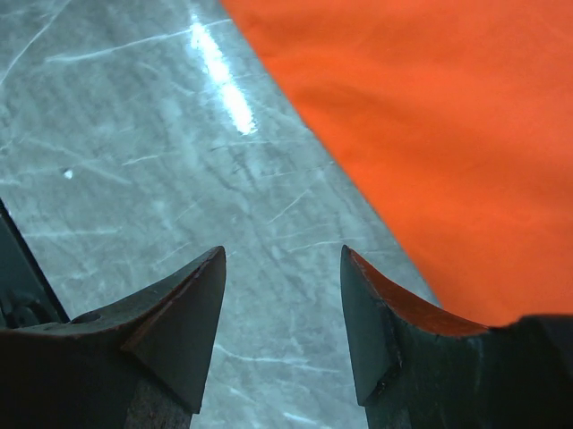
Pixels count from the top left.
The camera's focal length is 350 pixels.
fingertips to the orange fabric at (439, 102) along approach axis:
90 millimetres
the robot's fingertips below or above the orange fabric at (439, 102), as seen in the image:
Below
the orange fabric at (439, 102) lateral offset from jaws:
Right 85 millimetres
